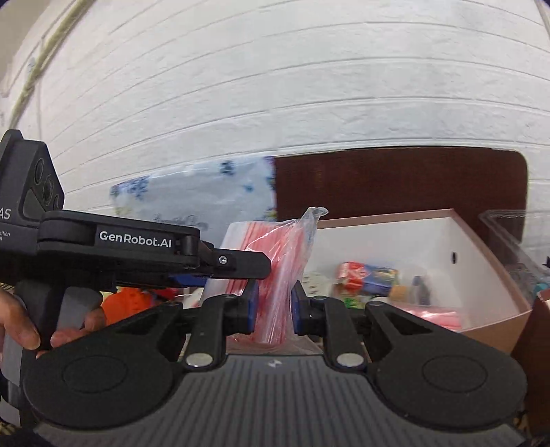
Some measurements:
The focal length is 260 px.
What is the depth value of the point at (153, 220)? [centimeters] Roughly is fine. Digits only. 58
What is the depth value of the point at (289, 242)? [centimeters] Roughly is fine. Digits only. 15
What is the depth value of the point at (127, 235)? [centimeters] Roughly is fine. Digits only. 10
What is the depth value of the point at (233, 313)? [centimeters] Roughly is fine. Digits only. 9
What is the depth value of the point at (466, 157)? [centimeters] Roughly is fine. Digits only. 32
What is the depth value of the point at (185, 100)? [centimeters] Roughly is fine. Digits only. 48
